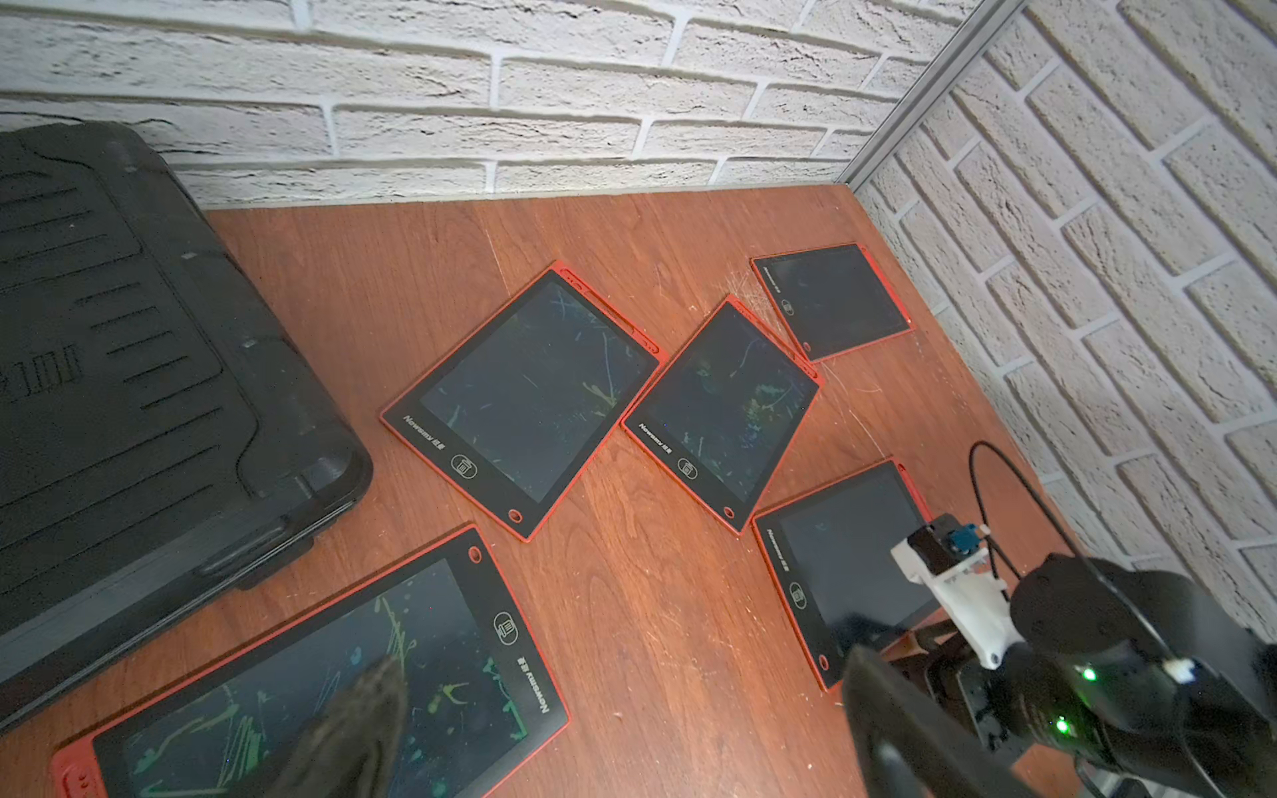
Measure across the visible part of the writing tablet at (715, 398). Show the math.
Real size ≈ 14.1 cm
Edges: (672, 361), (781, 455)
Size in the image = √((781 - 672)² + (455 - 361)²) = 144 px
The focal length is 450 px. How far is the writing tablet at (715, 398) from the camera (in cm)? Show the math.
Distance = focal length · real size / size in the image = 450 · 14.1 / 144 = 44.1 cm
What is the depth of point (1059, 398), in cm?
56.6
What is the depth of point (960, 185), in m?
0.61
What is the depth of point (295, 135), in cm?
36.2
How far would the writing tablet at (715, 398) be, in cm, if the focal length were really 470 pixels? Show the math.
Distance = focal length · real size / size in the image = 470 · 14.1 / 144 = 46.0 cm
